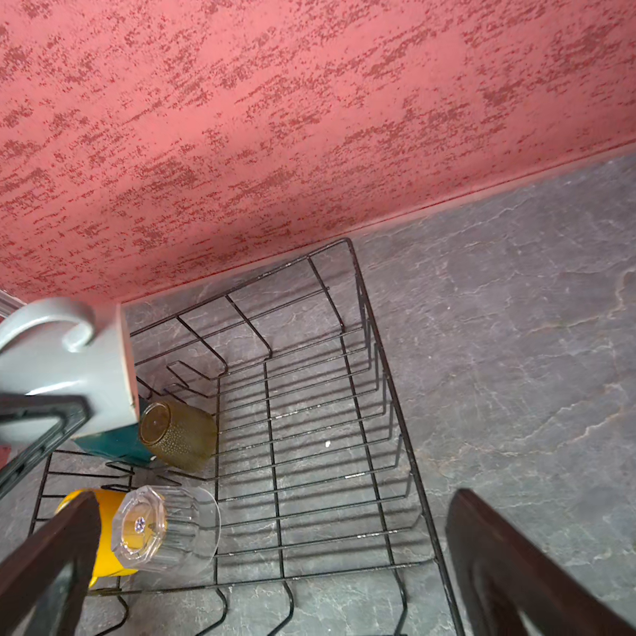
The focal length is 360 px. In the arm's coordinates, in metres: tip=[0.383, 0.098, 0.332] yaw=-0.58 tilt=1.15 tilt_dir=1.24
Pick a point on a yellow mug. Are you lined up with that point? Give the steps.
Yellow mug: at (109, 500)
Spot straight below the gripper: (436, 565)
Gap right in the picture ≈ -0.317 m
Gap up in the picture ≈ 0.057 m
Picture right, in the arm's axes = (cos(yaw), sin(yaw)) = (cos(-0.58), sin(-0.58)) = (0.836, -0.548)
Picture up, in the arm's axes = (-sin(yaw), cos(yaw)) = (0.548, 0.836)
Move = gap right × picture right + gap up × picture up = -0.317 × (0.836, -0.548) + 0.057 × (0.548, 0.836) = (-0.234, 0.221) m
Goal = tip + move = (0.383, 0.098) + (-0.234, 0.221) = (0.149, 0.319) m
Length of the move = √((-0.234)² + 0.221²) = 0.322 m
Lined up (within 0.02 m)? 0.322 ≥ 0.02, so no
